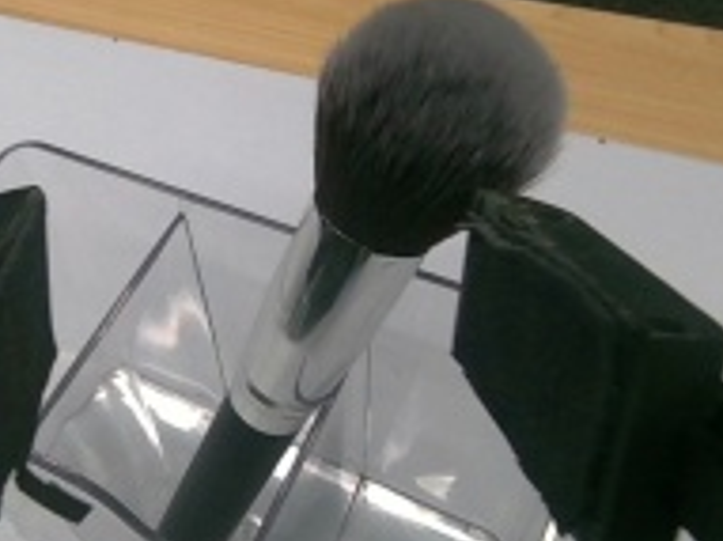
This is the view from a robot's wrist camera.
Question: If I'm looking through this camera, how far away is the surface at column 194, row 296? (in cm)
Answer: Roughly 18.0 cm from the viewpoint.

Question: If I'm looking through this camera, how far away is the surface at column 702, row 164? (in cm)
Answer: Roughly 30.5 cm from the viewpoint.

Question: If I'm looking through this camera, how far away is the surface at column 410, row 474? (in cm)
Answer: Roughly 22.1 cm from the viewpoint.

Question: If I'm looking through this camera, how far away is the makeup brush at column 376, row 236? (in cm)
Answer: Roughly 12.4 cm from the viewpoint.

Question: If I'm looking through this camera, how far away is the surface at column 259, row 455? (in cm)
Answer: Roughly 16.5 cm from the viewpoint.

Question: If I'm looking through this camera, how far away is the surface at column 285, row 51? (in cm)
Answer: Roughly 36.9 cm from the viewpoint.

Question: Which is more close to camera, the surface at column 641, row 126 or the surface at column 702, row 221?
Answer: That's the surface at column 702, row 221.

